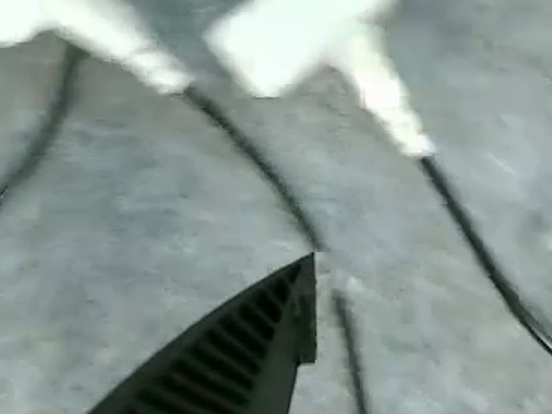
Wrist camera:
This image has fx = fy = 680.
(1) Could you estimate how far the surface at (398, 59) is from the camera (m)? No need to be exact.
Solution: Around 0.20 m
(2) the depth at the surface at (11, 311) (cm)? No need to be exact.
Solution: Around 23 cm
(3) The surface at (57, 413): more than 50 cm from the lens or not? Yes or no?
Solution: No
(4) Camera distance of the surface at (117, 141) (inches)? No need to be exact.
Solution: Around 9 in
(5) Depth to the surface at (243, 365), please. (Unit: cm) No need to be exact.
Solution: Around 10 cm
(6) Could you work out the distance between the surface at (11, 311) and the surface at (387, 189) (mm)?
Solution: Around 126 mm
